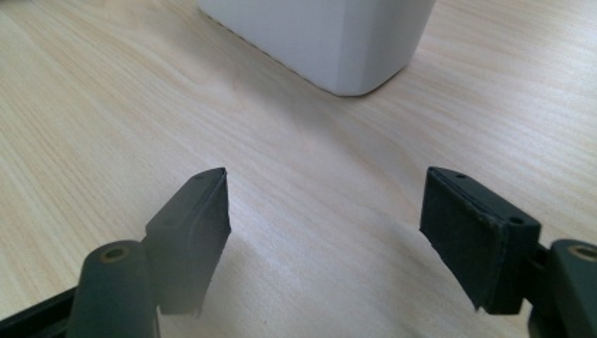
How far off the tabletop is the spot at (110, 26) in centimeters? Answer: 0.0cm.
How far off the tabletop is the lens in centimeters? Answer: 11.0cm.
